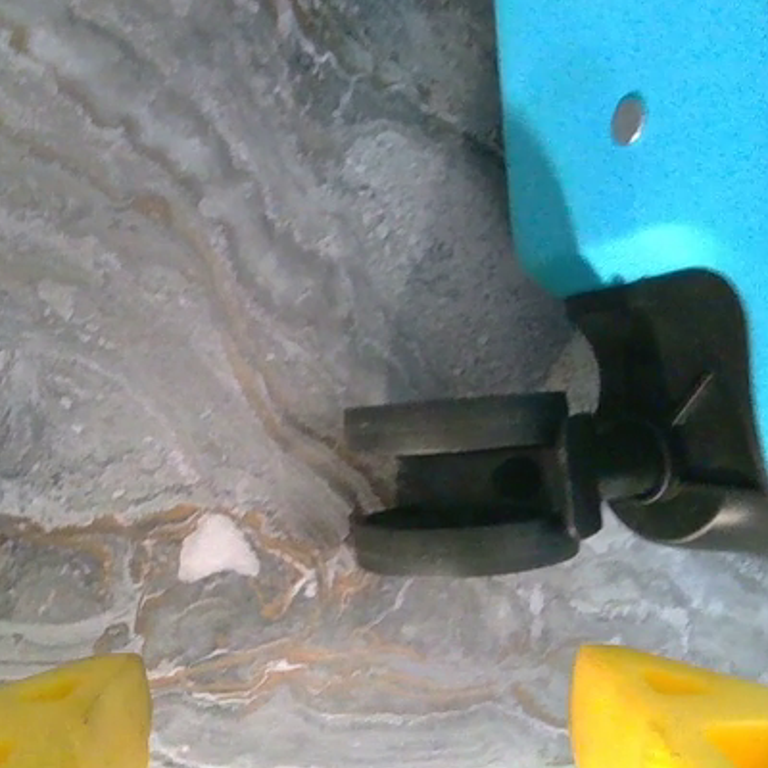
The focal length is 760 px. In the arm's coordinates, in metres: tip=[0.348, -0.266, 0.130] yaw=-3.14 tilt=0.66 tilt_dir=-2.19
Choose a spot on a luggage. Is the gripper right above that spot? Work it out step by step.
Luggage: pixel (642, 139)
Going straight down, the gripper lands at: (176, 573)
Offset right in the picture ≈ 0.085 m
Offset up in the picture ≈ 0.099 m
Picture right, in the arm's axes = (cos(yaw), sin(yaw)) = (cos(-3.14), sin(-3.14)) = (-1.000, -0.002)
Picture up, in the arm's axes = (-sin(yaw), cos(yaw)) = (0.002, -1.000)
Move = offset right × picture right + offset up × picture up = 0.085 × (-1.000, -0.002) + 0.099 × (0.002, -1.000) = (-0.085, -0.099) m
Target = tip + move = (0.348, -0.266) + (-0.085, -0.099) = (0.263, -0.365) m
Distance to move = √((-0.085)² + (-0.099)²) = 0.130 m
Lined up (within 0.02 m)? 0.130 ≥ 0.02, so no
